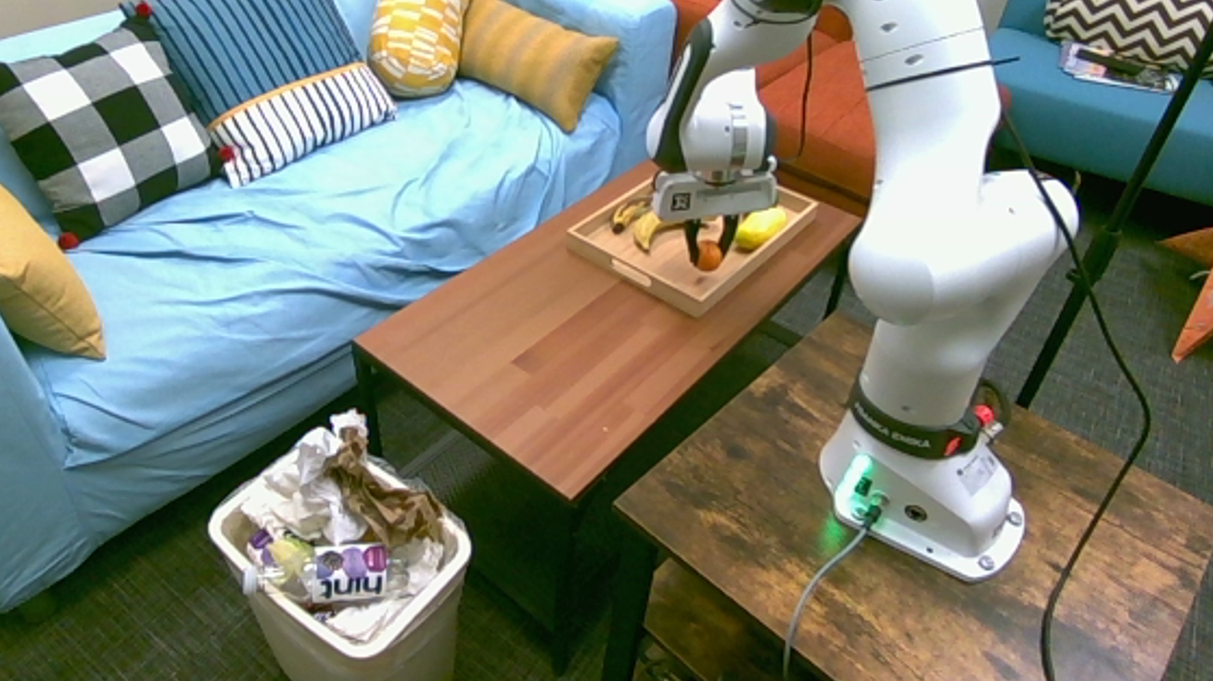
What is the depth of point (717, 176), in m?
1.323
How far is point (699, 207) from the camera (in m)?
1.374
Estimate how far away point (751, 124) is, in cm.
119.3
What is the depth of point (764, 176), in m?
1.355
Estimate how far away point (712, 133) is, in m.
1.189
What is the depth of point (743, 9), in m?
1.025
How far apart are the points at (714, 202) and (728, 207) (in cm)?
2.5
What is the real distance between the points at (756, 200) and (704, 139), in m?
0.247
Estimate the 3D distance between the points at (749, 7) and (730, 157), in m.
0.245
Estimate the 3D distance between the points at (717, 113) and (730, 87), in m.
0.059
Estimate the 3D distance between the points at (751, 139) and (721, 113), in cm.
5.5
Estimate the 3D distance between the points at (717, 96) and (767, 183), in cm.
19.4
